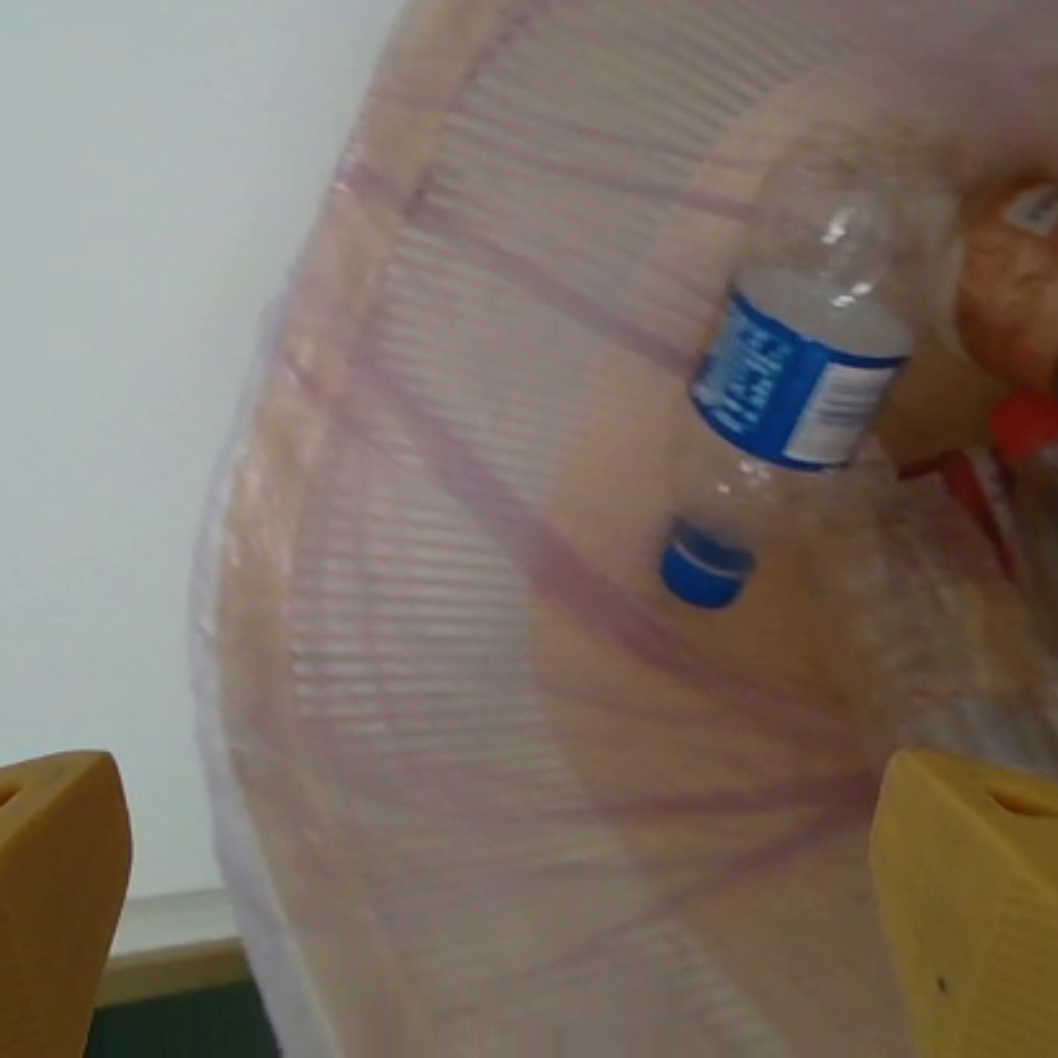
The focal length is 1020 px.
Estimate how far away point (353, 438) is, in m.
0.294
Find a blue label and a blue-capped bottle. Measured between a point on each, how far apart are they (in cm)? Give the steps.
Blue label: at (788, 400), depth: about 29.7 cm
Blue-capped bottle: at (827, 310), depth: about 28.8 cm
Gap in the image plane: about 2.7 cm
Depth gap = 29.7 - 28.8 = 0.9 cm
Distance = sqrt(gap in the image plane^2 + depth gap^2) = sqrt(2.7^2 + 0.9^2) = 2.8 cm
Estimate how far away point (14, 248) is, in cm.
41.8
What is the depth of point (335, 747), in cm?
27.4
